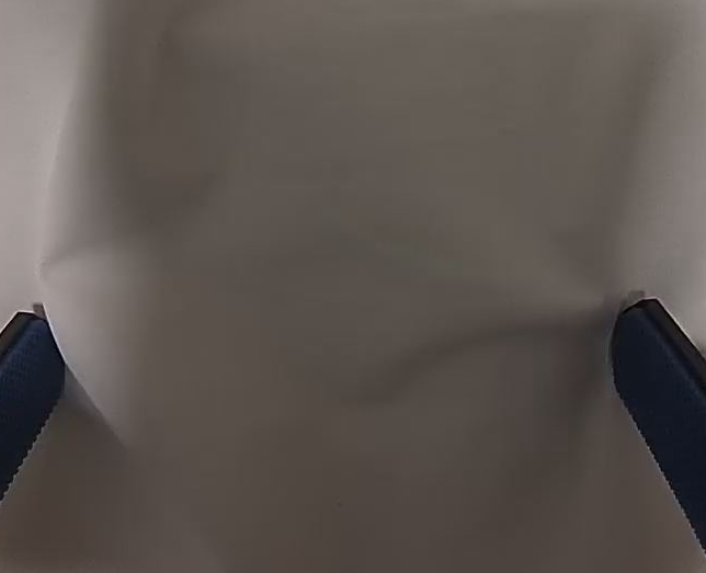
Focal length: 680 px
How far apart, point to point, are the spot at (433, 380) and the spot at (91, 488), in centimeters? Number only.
6.0
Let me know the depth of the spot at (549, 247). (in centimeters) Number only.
10.3
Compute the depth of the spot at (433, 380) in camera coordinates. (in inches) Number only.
4.2
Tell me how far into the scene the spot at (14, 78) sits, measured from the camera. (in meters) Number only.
0.094
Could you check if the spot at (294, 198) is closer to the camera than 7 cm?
No.
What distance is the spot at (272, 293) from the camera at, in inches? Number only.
4.1
